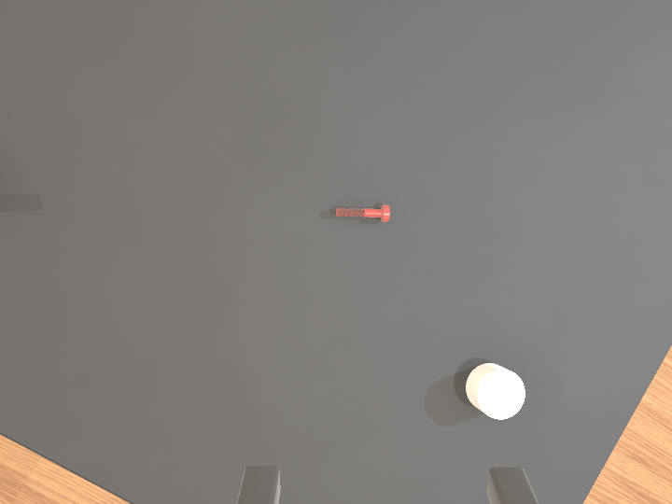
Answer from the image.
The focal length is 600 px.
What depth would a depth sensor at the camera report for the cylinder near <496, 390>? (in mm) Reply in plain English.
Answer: About 408 mm from the camera.
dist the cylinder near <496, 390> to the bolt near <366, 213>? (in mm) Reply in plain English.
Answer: ~148 mm
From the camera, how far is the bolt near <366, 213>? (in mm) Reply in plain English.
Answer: The depth is 410 mm.
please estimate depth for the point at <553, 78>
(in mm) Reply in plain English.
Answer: 437 mm or so.
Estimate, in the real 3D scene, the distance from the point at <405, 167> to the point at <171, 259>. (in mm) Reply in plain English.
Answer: approx 171 mm
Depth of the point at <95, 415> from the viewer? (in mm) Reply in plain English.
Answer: Its depth is about 394 mm.
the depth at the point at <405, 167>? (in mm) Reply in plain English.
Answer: Estimated at 422 mm.
